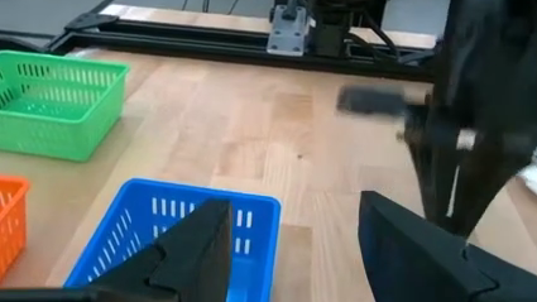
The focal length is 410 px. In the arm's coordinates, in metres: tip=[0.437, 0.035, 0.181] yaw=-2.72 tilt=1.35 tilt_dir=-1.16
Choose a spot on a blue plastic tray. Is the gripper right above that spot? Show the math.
Blue plastic tray: at (153, 204)
Spot straight below the gripper: below the image
Gap right in the image ≈ -0.080 m
Gap up in the image ≈ 0.140 m
Image right, in the arm's axes = (cos(yaw), sin(yaw)) = (cos(-2.72), sin(-2.72)) = (-0.912, -0.409)
Image up, in the arm's axes = (-sin(yaw), cos(yaw)) = (0.409, -0.912)
Move = gap right × image right + gap up × image up = -0.080 × (-0.912, -0.409) + 0.140 × (0.409, -0.912) = (0.130, -0.095) m
Target = tip + move = (0.437, 0.035) + (0.130, -0.095) = (0.567, -0.060) m
Length of the move = √(0.130² + (-0.095)²) = 0.161 m
Lined up (within 0.02 m)? 0.161 ≥ 0.02, so no
